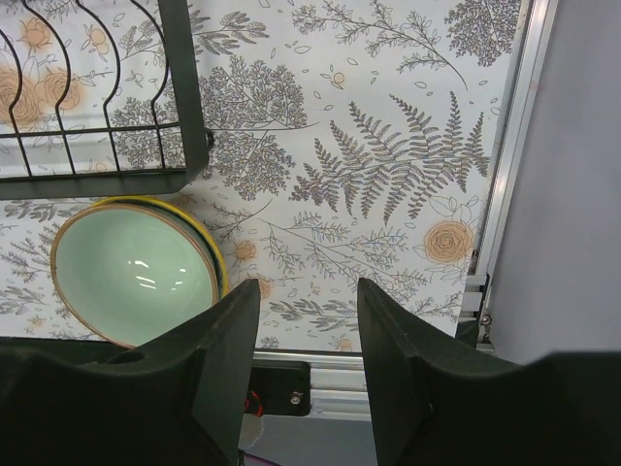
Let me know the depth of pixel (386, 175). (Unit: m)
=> The camera is 0.300 metres from pixel (386, 175).
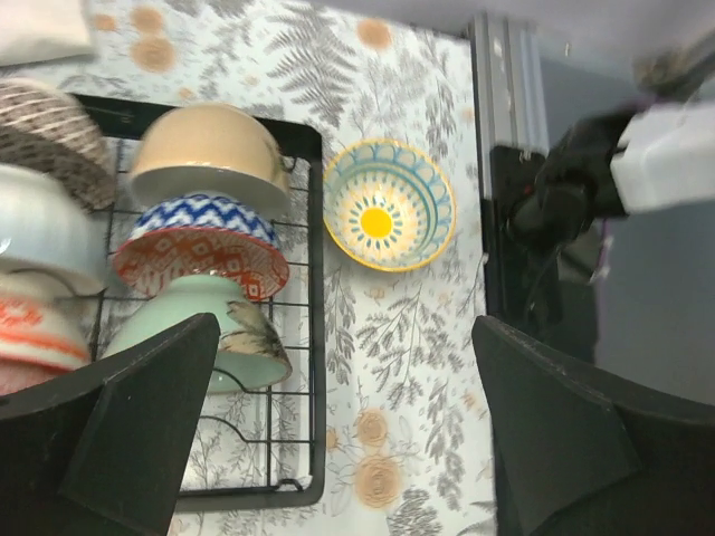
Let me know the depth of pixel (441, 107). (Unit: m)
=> The camera is 0.490 metres from pixel (441, 107).
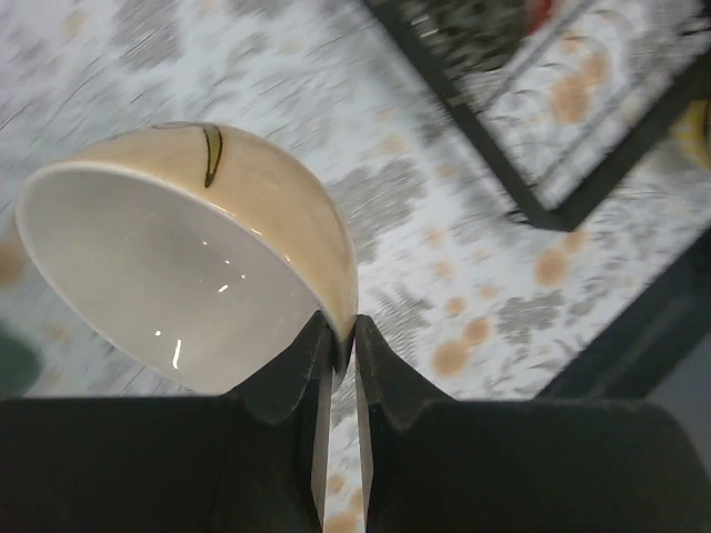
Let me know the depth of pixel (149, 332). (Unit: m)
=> The camera is 0.177 metres from pixel (149, 332).
